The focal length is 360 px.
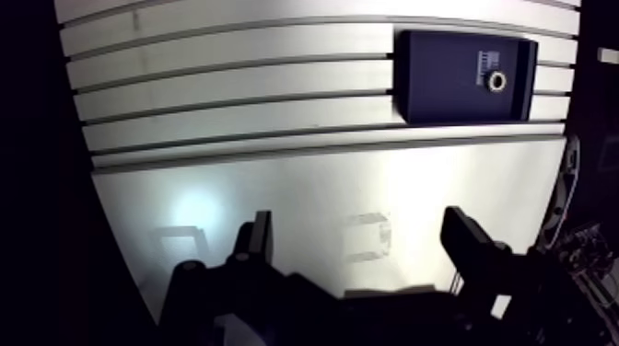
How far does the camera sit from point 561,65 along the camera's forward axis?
1.451 feet

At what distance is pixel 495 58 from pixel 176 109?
0.456 m

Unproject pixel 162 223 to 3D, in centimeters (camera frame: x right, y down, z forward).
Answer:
(-21.1, 7.4, 52.7)

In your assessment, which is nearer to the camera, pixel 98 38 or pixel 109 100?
pixel 98 38

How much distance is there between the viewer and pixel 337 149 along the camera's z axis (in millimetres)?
489

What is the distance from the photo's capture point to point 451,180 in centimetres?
52.2

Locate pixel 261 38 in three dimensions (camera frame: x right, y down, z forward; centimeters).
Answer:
(-4.4, -17.3, 41.6)

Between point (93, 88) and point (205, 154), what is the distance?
195 mm

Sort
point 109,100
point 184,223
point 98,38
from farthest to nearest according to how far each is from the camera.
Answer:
point 184,223 > point 109,100 > point 98,38

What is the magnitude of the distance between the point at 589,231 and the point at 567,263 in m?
0.305

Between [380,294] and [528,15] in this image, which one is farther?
[380,294]

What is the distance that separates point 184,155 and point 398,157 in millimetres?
307

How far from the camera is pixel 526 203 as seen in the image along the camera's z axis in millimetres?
553

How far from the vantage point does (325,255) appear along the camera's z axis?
577 millimetres

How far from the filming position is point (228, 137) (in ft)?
1.581

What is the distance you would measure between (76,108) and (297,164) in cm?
33.7

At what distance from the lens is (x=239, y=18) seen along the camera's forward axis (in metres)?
0.402

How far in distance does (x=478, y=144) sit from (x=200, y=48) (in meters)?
0.425

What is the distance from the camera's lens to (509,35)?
0.418 meters

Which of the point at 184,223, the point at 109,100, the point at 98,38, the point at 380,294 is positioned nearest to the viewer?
the point at 98,38

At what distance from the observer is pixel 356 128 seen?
485mm

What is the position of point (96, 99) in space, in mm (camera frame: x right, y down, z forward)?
(-285, -109, 438)
